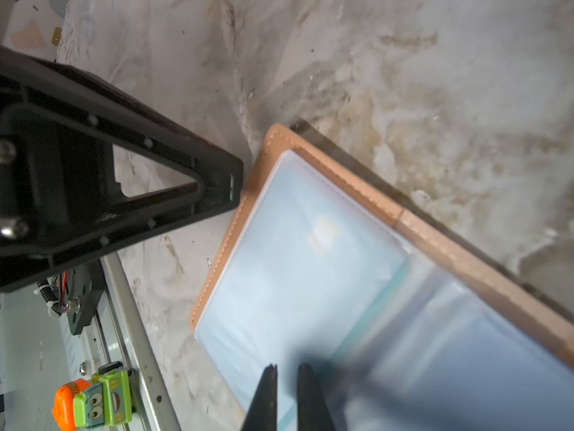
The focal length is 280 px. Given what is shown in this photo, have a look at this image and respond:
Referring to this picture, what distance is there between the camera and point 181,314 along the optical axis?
15.8cm

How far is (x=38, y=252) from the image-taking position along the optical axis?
0.083 m

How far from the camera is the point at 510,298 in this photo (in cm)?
6.5

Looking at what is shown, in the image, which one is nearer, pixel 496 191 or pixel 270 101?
pixel 496 191

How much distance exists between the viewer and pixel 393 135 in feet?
0.289

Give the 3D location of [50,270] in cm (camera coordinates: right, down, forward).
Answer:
(-7.3, 1.6, 8.6)

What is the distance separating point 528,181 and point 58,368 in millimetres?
406

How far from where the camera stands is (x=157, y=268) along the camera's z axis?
17.8cm

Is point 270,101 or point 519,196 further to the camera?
point 270,101

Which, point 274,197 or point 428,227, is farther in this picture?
point 274,197

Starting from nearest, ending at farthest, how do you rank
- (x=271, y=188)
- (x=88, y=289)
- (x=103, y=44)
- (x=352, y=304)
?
(x=352, y=304) < (x=271, y=188) < (x=88, y=289) < (x=103, y=44)

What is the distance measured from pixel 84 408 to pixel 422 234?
211 millimetres

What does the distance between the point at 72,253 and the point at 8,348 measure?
0.616 metres

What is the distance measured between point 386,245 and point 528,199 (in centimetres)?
3.4

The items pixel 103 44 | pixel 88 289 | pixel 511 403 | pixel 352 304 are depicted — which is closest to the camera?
pixel 511 403

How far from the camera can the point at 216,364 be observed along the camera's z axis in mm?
121

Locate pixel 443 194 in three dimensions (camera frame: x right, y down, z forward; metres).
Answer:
(0.044, -0.005, 0.078)

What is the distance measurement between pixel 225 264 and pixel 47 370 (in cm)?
35.3

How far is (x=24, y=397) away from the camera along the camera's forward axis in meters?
0.388

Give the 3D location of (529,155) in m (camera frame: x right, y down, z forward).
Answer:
(0.059, -0.014, 0.067)

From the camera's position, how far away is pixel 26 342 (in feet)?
1.318

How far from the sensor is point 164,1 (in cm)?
19.3

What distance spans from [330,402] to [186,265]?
0.103 m
